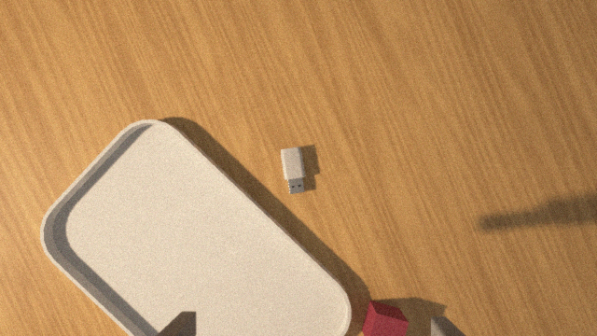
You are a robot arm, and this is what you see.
The z-distance from the camera to the block at (384, 320) is 10.1 in.
From the viewpoint of this photo, the plug at (293, 169) is 10.7 in away.
In this image, the depth of the tray at (185, 245) is roughly 11.0 in.
